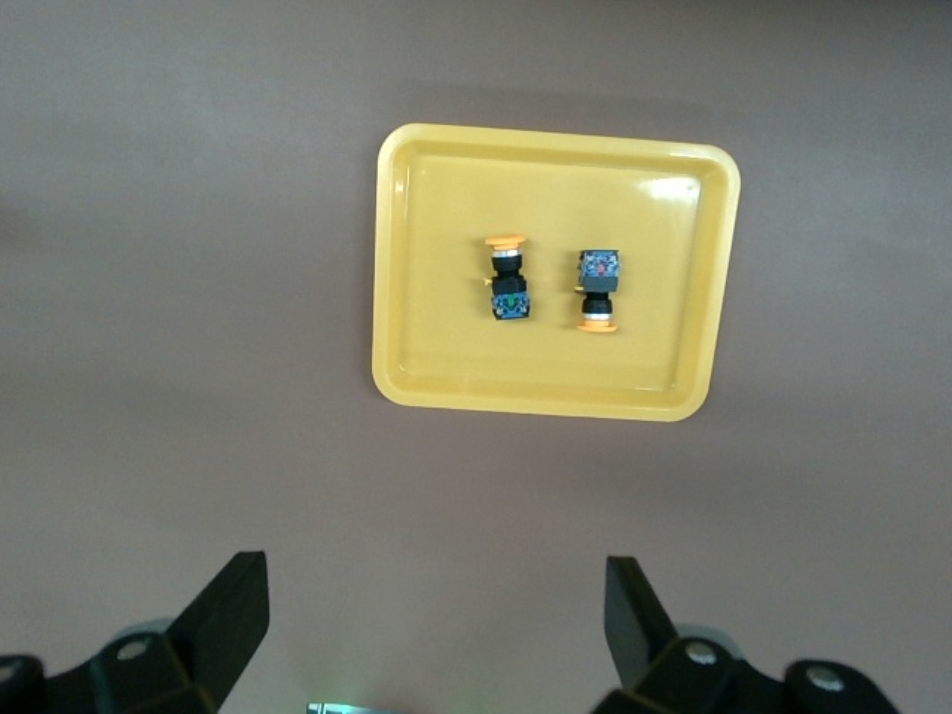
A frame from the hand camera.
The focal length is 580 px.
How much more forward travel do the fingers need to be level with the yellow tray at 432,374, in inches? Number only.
17
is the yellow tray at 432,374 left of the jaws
Yep.
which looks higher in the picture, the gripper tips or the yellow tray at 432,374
The yellow tray at 432,374.
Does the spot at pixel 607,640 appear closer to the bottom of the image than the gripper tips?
Yep.
